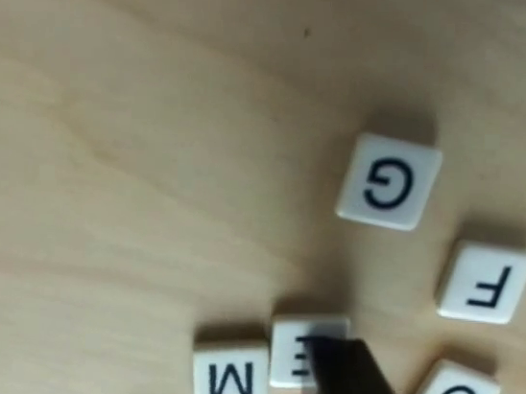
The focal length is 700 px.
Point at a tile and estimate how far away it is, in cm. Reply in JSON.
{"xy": [394, 167], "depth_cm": 14.9}
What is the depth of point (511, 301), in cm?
16.6
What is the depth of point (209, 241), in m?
0.157
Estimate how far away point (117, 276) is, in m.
0.160
